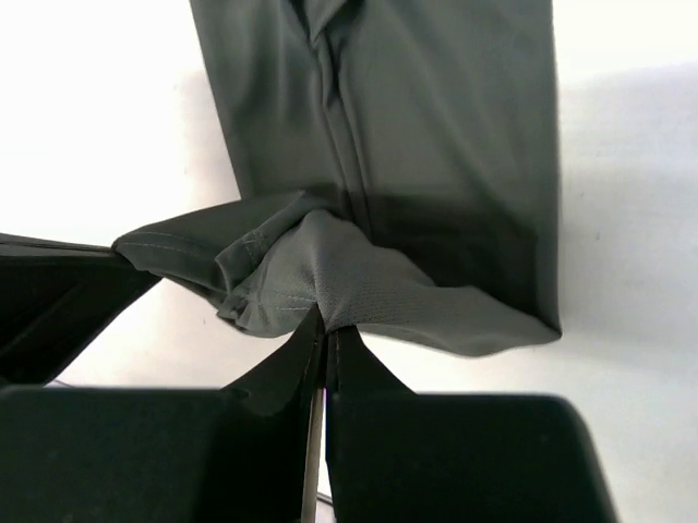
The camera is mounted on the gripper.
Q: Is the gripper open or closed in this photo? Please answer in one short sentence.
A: The gripper appears to be closed.
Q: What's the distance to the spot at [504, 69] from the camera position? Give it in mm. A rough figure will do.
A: The distance between the camera and the spot at [504, 69] comes out to 201 millimetres.
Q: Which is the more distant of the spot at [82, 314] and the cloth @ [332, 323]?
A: Between the spot at [82, 314] and the cloth @ [332, 323], the one lying at greater depth is the spot at [82, 314].
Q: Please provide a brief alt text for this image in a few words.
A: Gripper grasping dark grey fabric over a pale surface
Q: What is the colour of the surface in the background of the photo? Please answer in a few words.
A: White or off-white
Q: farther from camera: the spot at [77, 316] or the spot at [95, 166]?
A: As for the spot at [77, 316] and the spot at [95, 166], the farther away is the spot at [95, 166].
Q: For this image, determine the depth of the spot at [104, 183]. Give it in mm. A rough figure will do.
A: The spot at [104, 183] appears at a camera distance of 397 millimetres.
